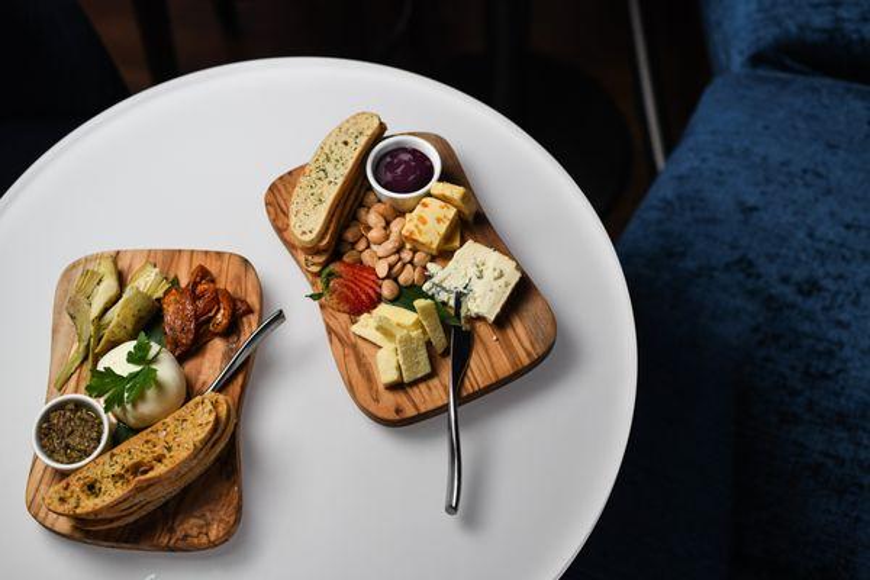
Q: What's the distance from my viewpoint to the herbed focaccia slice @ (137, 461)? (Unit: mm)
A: Around 1069mm
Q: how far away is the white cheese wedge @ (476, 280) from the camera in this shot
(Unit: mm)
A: Around 1168mm
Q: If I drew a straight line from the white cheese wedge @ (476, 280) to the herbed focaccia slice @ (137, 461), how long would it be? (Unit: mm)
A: Around 333mm
